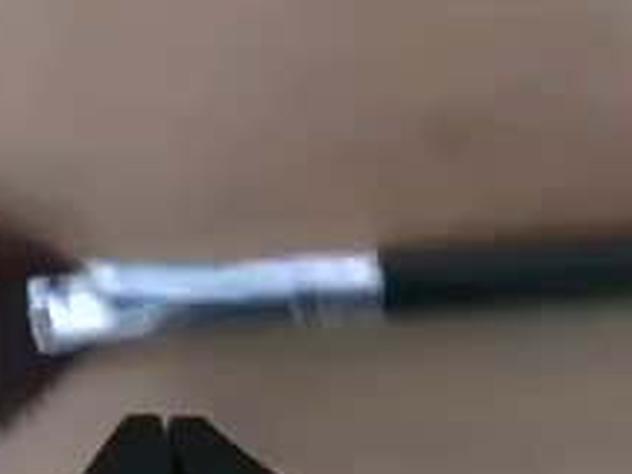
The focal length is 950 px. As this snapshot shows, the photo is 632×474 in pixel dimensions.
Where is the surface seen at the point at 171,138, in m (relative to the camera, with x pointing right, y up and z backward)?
(-0.016, 0.011, -0.106)

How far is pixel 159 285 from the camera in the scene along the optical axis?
0.109 metres

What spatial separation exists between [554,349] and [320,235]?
2.7cm

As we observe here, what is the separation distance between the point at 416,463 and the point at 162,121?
0.049 m

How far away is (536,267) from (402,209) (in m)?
0.015

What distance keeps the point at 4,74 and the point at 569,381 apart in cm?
7.1

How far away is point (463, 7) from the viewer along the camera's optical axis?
102 mm

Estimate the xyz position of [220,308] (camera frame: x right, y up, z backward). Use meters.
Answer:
(-0.011, -0.008, -0.109)

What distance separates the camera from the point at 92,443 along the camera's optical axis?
11.5 cm

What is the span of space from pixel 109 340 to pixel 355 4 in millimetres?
47

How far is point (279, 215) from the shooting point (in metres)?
0.107

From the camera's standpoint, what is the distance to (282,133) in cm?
10.5

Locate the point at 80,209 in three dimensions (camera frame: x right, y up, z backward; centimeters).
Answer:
(-2.8, 0.3, -10.9)

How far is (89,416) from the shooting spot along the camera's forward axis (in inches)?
4.51

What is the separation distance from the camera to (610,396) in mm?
110

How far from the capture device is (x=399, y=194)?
0.106 m

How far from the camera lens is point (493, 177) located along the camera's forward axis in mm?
105

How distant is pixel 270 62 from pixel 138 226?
0.023 metres
